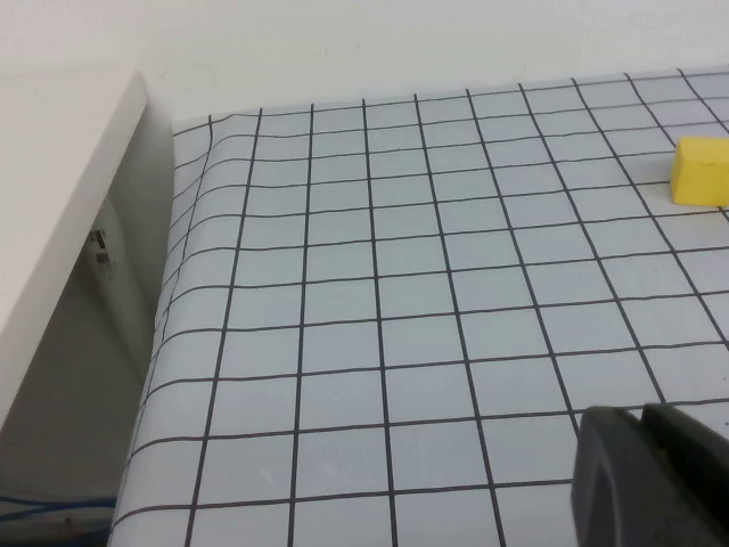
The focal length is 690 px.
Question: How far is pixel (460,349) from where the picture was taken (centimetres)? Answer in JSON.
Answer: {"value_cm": 41.8}

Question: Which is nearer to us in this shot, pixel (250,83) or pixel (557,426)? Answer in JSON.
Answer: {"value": "pixel (557,426)"}

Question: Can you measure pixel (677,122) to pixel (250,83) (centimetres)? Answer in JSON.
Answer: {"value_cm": 38.8}

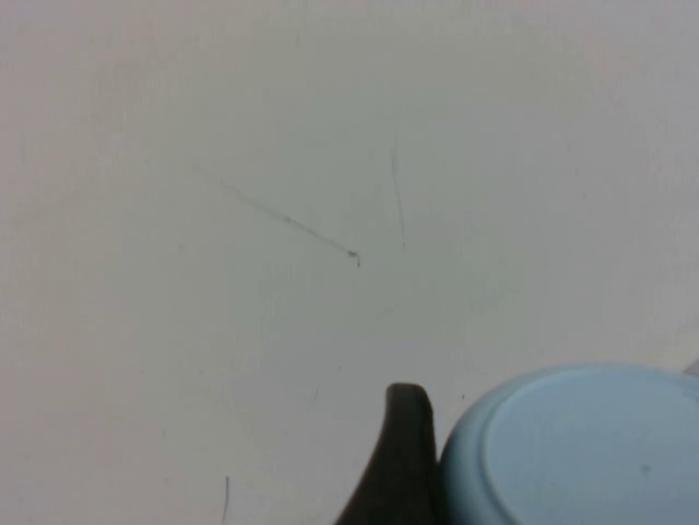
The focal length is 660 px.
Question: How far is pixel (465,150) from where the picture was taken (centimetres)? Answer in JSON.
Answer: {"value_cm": 31.9}

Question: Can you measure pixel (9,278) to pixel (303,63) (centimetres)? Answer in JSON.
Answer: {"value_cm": 15.6}

